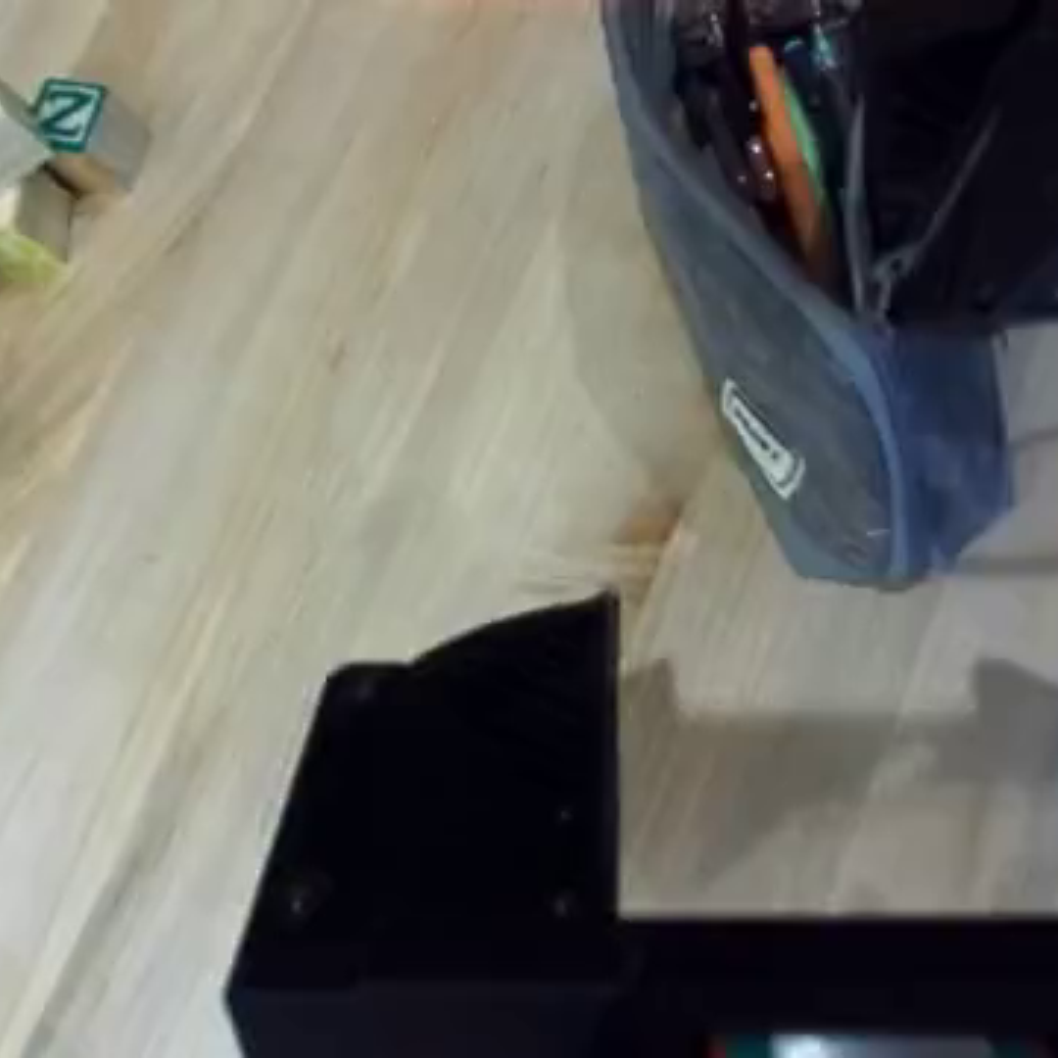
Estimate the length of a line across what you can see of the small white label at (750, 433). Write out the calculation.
Real size ≈ 3.6 cm
Opposite edges: (720, 400), (797, 484)
Size in pixels = √((797 − 720)² + (484 − 400)²) = 114 px
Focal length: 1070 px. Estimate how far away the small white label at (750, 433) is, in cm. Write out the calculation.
Distance = focal length × real size ÷ size in pixels = 1070 × 3.6 ÷ 114 = 33.8 cm
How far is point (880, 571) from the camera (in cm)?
32.9
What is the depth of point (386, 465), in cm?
39.2
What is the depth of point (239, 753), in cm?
37.5
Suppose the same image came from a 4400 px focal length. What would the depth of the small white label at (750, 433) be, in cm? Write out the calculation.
Distance = focal length × real size ÷ size in pixels = 4400 × 3.6 ÷ 114 = 138.9 cm
